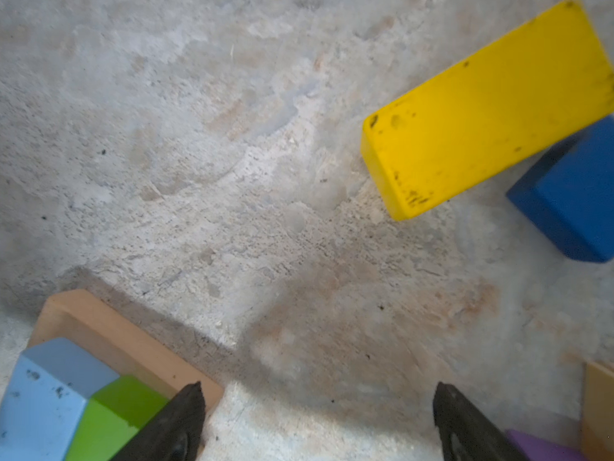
To back away from the dark-blue cube @ (x=598, y=187), should the gripper move toward the left or right side of the image? left
Which way does the purple wooden cube @ (x=551, y=456) travel if it's shoved outward, away from the photo's middle, right or left? right
Were the dark-blue cube @ (x=598, y=187) exchanged with an item placed at the very middle of the picture, in which direction, right or left, would the dark-blue cube @ (x=598, y=187) be carried? left
Would a line sliding down from the top of the photo reach the dark-blue cube @ (x=598, y=187) before the purple wooden cube @ (x=551, y=456)? yes
